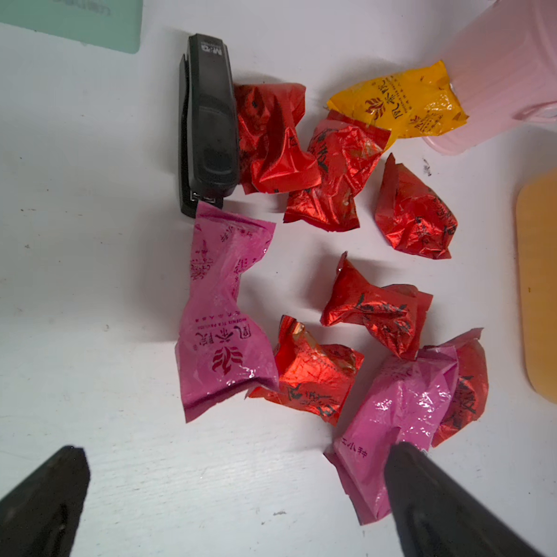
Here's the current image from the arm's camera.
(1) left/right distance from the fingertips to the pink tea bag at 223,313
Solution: Left 0.009 meters.
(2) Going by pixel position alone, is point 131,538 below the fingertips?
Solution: Yes.
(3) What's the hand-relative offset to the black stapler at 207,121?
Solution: Left 0.019 meters; up 0.081 meters; forward 0.144 meters.
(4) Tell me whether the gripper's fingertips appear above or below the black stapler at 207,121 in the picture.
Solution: Below.
